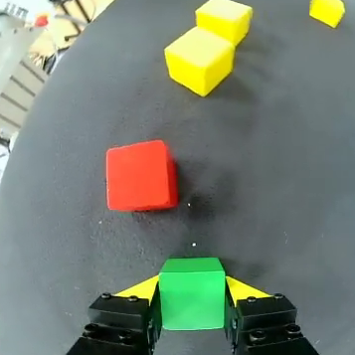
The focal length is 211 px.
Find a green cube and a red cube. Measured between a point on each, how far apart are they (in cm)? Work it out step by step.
Green cube: pixel (192, 308), depth ~ 8.5 cm
Red cube: pixel (141, 175), depth ~ 9.0 cm
Offset across the image ~ 6.3 cm
Depth offset = 9.0 - 8.5 = 0.5 cm
Total distance = sqrt(offset across the image**2 + depth offset**2) = sqrt(6.3**2 + 0.5**2) = 6.3 cm
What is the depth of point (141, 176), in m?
0.090
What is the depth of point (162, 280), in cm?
8.6
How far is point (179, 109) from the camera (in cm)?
12.4
